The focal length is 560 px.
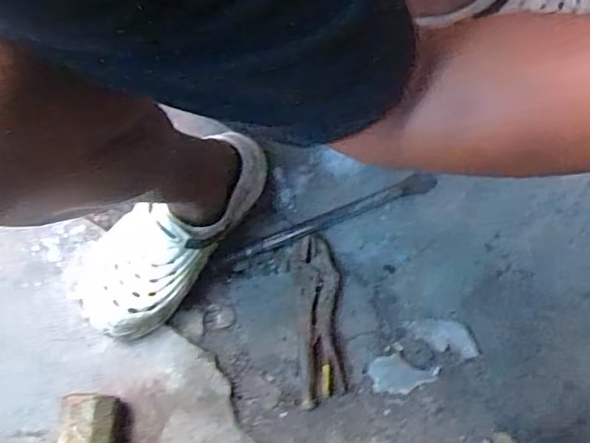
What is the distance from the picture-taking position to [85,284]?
2.206 feet

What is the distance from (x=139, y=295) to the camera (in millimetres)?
657

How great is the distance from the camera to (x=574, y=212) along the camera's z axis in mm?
700

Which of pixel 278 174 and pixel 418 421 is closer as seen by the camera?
pixel 418 421

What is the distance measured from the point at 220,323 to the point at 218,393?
0.084 meters

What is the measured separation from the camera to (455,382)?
0.673 meters

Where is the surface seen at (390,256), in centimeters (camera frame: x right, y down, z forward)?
(12.3, 4.5, 71.6)

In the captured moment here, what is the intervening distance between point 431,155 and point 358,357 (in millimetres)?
428

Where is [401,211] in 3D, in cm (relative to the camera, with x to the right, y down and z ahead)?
(13.9, -1.3, 72.3)

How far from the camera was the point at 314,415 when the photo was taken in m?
0.677

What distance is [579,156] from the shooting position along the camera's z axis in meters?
0.289

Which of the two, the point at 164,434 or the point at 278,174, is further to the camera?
the point at 278,174

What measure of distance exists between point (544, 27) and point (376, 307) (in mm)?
471

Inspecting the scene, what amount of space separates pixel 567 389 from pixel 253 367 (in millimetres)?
380

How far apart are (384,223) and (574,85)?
1.475ft

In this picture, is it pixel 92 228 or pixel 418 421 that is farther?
pixel 92 228

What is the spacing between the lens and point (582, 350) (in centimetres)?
66.0

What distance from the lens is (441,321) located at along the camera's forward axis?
69.1 centimetres

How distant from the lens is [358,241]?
28.45 inches

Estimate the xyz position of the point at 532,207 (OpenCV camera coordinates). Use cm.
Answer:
(30.6, -1.9, 70.5)

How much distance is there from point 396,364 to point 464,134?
1.458 ft
